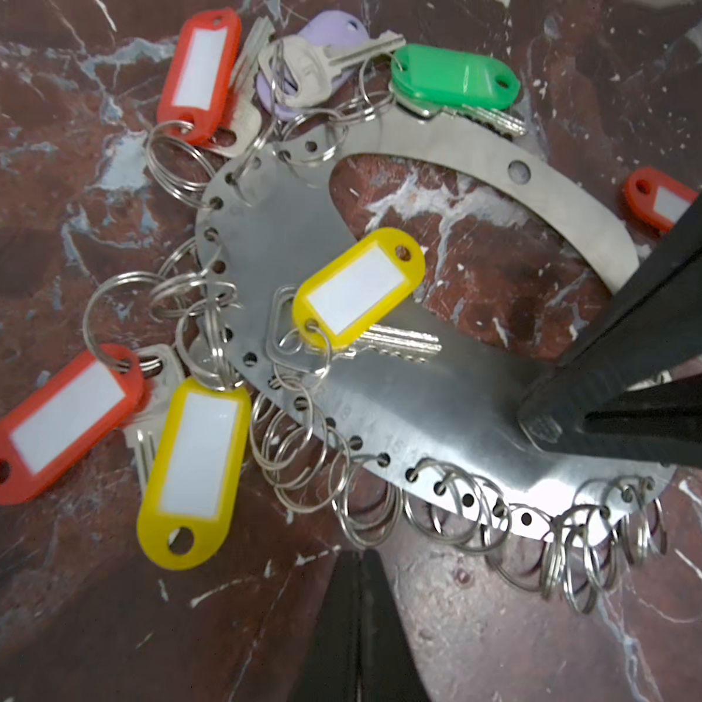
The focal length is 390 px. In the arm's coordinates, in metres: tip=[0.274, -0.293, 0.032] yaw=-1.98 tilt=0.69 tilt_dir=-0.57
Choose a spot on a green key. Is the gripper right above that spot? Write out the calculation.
Green key: pixel (456, 79)
Spot straight below the gripper: (345, 551)
Offset right in the image ~ 0.039 m
Offset up in the image ~ 0.149 m
Image right, in the arm's axes = (cos(yaw), sin(yaw)) = (cos(-1.98), sin(-1.98)) = (-0.398, -0.917)
Image up, in the arm's axes = (-sin(yaw), cos(yaw)) = (0.917, -0.398)
Move = offset right * image right + offset up * image up = 0.039 * (-0.398, -0.917) + 0.149 * (0.917, -0.398) = (0.121, -0.095) m
Goal = tip + move = (0.274, -0.293) + (0.121, -0.095) = (0.395, -0.388) m
Length of the move = sqrt(0.121**2 + (-0.095)**2) = 0.154 m
Lined up (within 0.02 m)? 0.154 >= 0.02, so no
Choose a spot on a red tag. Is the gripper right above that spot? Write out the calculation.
Red tag: pixel (42, 437)
Spot straight below the gripper: (345, 551)
Offset right in the image ~ -0.082 m
Offset up in the image ~ 0.031 m
Image right, in the arm's axes = (cos(yaw), sin(yaw)) = (cos(-1.98), sin(-1.98)) = (-0.398, -0.917)
Image up, in the arm's axes = (-sin(yaw), cos(yaw)) = (0.917, -0.398)
Move = offset right * image right + offset up * image up = -0.082 * (-0.398, -0.917) + 0.031 * (0.917, -0.398) = (0.061, 0.063) m
Goal = tip + move = (0.274, -0.293) + (0.061, 0.063) = (0.335, -0.230) m
Length of the move = sqrt(0.061**2 + 0.063**2) = 0.088 m
Lined up (within 0.02 m)? 0.088 >= 0.02, so no
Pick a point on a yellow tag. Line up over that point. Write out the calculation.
Yellow tag: pixel (195, 476)
Spot straight below the gripper: (345, 551)
Offset right in the image ~ -0.042 m
Offset up in the image ~ 0.021 m
Image right, in the arm's axes = (cos(yaw), sin(yaw)) = (cos(-1.98), sin(-1.98)) = (-0.398, -0.917)
Image up, in the arm's axes = (-sin(yaw), cos(yaw)) = (0.917, -0.398)
Move = offset right * image right + offset up * image up = -0.042 * (-0.398, -0.917) + 0.021 * (0.917, -0.398) = (0.036, 0.030) m
Goal = tip + move = (0.274, -0.293) + (0.036, 0.030) = (0.310, -0.263) m
Length of the move = sqrt(0.036**2 + 0.030**2) = 0.047 m
Lined up before the move (within 0.02 m)? 0.047 >= 0.02, so no
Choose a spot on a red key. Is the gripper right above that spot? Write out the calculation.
Red key: pixel (659, 198)
Spot straight below the gripper: (345, 551)
Offset right in the image ~ 0.117 m
Offset up in the image ~ 0.112 m
Image right, in the arm's axes = (cos(yaw), sin(yaw)) = (cos(-1.98), sin(-1.98)) = (-0.398, -0.917)
Image up, in the arm's axes = (-sin(yaw), cos(yaw)) = (0.917, -0.398)
Move = offset right * image right + offset up * image up = 0.117 * (-0.398, -0.917) + 0.112 * (0.917, -0.398) = (0.056, -0.152) m
Goal = tip + move = (0.274, -0.293) + (0.056, -0.152) = (0.330, -0.445) m
Length of the move = sqrt(0.056**2 + (-0.152)**2) = 0.162 m
Lined up (within 0.02 m)? 0.162 >= 0.02, so no
